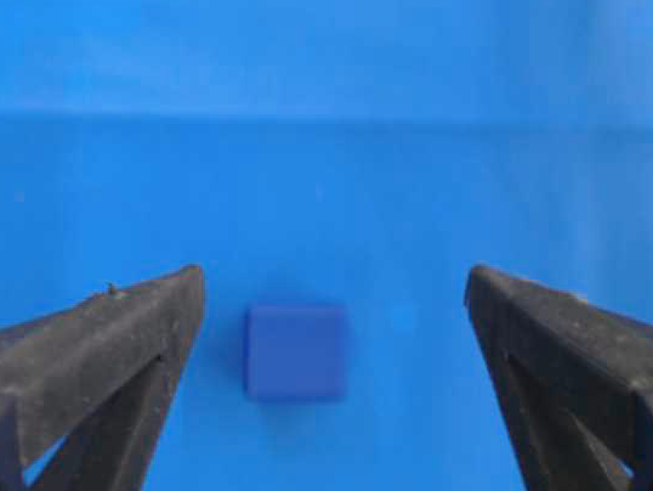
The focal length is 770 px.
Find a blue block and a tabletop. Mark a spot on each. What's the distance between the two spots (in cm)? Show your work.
Blue block: at (295, 351), depth ~ 29.0 cm
Tabletop: at (432, 151), depth ~ 34.3 cm
Gap in the image plane ~ 10.1 cm
Depth gap = 34.3 - 29.0 = 5.3 cm
Total distance = sqrt(gap in the image plane**2 + depth gap**2) = sqrt(10.1**2 + 5.3**2) = 11.4 cm
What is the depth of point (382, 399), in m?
0.333
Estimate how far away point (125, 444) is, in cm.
13.1
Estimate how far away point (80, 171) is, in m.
0.337
